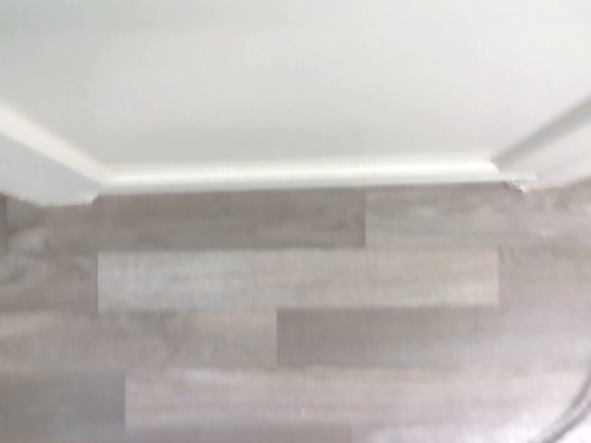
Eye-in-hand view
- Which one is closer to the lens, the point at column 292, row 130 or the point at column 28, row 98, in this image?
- The point at column 28, row 98
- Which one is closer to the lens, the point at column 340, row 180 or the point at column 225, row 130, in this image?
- The point at column 225, row 130
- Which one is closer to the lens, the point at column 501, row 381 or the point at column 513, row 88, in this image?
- The point at column 513, row 88
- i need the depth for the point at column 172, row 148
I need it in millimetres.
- About 678 millimetres
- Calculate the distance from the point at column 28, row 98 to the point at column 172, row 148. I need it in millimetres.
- About 187 millimetres
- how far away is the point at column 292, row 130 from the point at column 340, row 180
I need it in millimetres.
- About 204 millimetres
